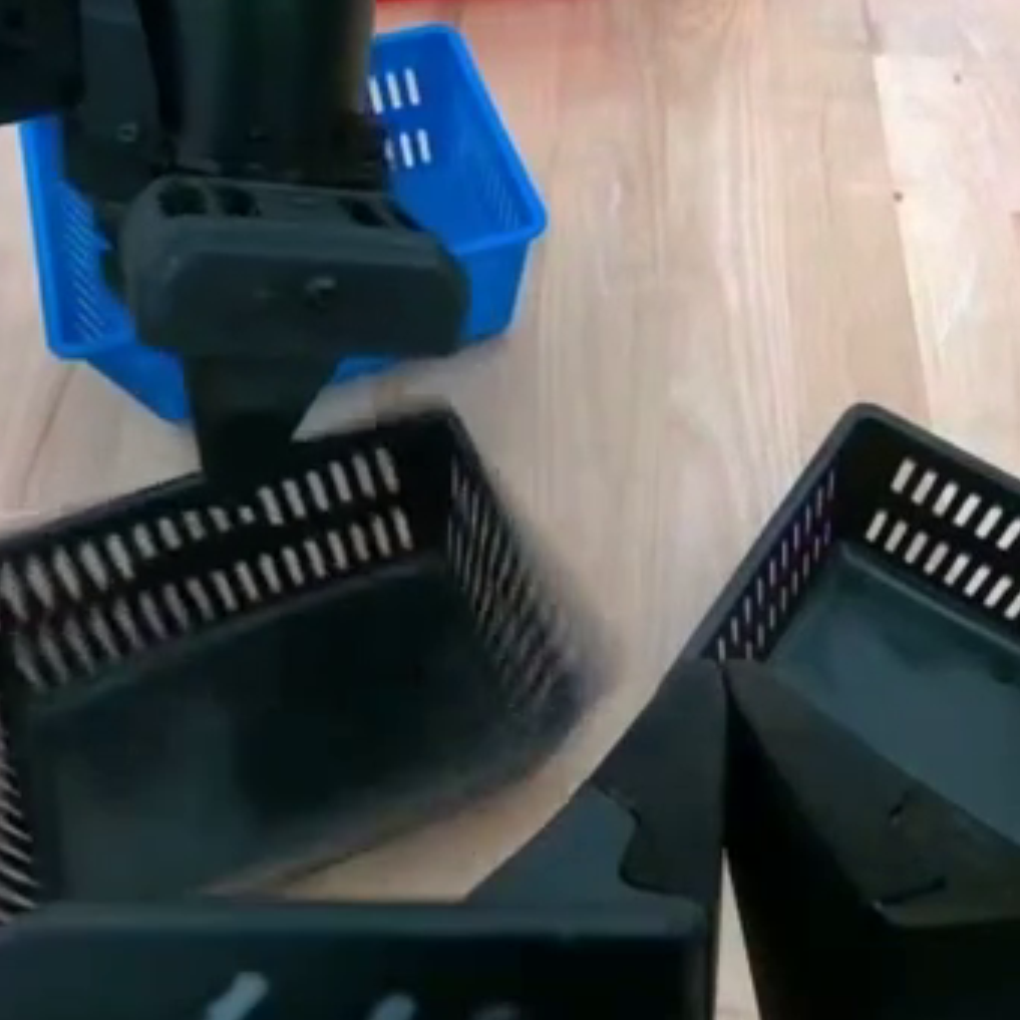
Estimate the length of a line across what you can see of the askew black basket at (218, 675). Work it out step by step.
Real span ≈ 10.5 cm
Edge pixels: (150, 493), (266, 872)
Span in pixels = √((266 - 150)² + (872 - 493)²) = 396 px
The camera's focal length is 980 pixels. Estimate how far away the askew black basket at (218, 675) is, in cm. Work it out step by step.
Distance = focal length × real span / span in pixels = 980 × 10.5 / 396 = 26.0 cm
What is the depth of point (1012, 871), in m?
0.06
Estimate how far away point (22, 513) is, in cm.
31.3
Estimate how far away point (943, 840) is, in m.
0.06
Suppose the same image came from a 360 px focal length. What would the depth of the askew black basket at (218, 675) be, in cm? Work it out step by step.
Distance = focal length × real span / span in pixels = 360 × 10.5 / 396 = 9.5 cm
